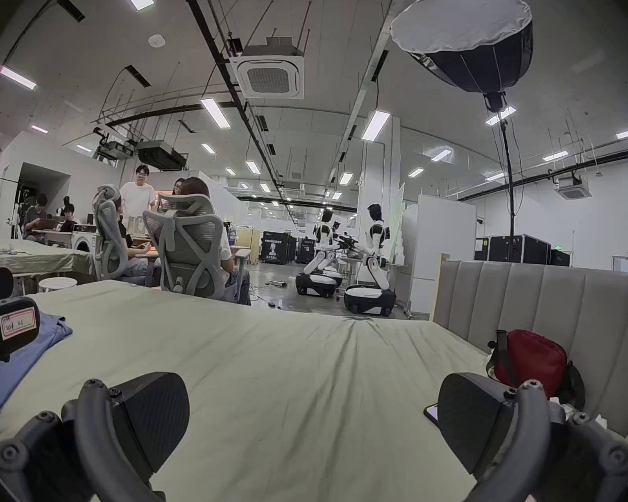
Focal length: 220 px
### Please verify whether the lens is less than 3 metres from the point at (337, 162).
no

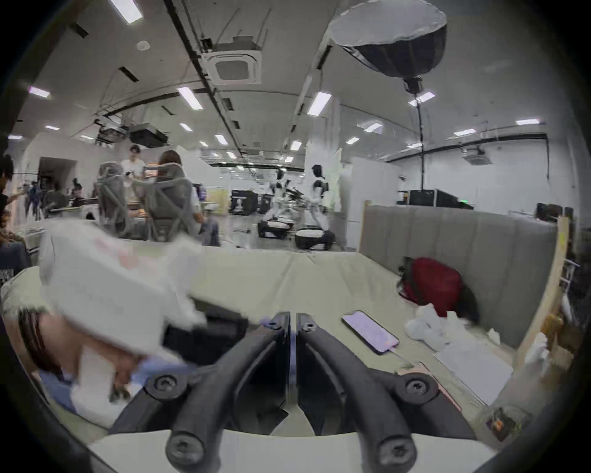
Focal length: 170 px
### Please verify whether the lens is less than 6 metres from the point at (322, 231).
yes

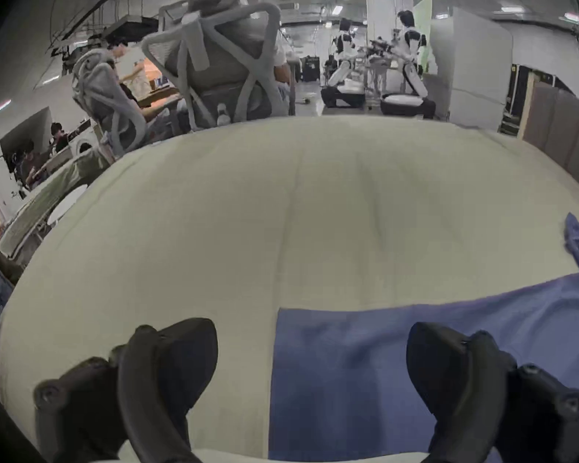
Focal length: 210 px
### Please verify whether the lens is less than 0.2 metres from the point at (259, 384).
yes

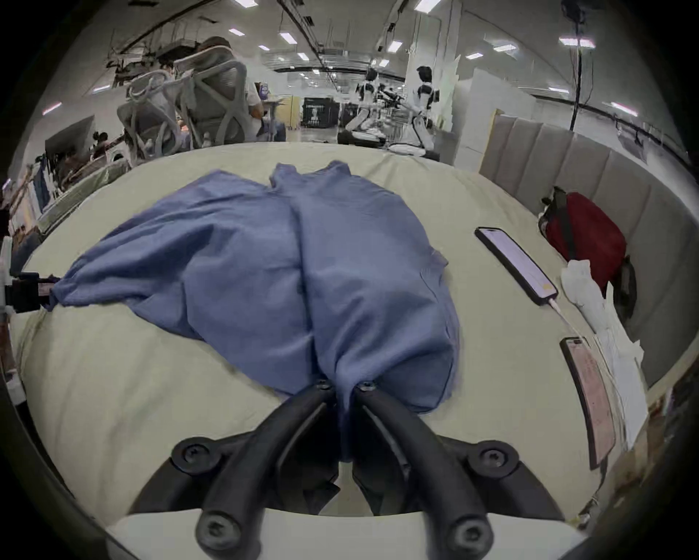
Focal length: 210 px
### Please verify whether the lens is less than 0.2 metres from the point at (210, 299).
yes

